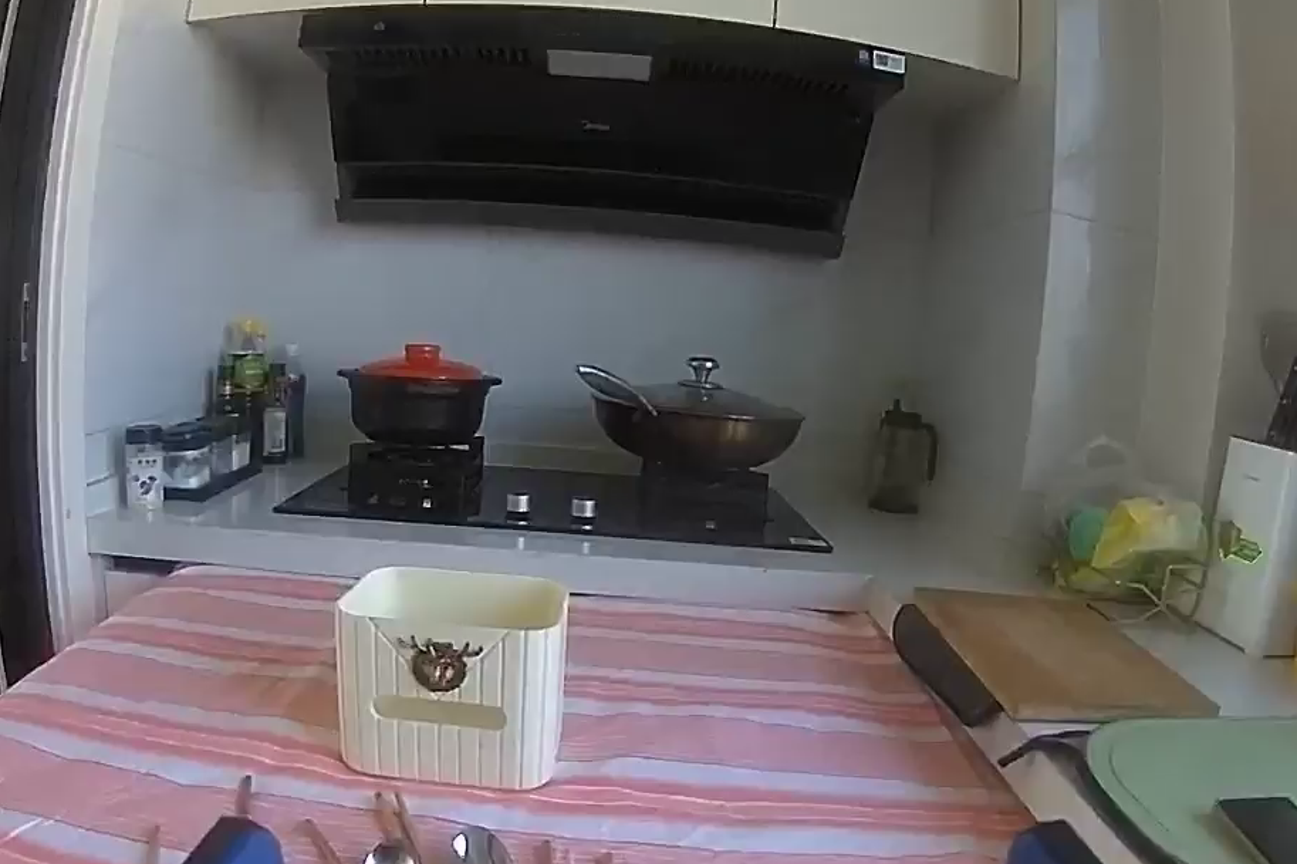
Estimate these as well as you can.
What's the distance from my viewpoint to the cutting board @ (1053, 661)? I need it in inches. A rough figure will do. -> Around 29 inches.
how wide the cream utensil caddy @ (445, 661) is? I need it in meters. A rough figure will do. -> Roughly 0.16 meters.
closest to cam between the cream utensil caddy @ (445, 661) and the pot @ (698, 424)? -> That's the cream utensil caddy.
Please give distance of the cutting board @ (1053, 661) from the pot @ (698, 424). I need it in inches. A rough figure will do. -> Around 24 inches.
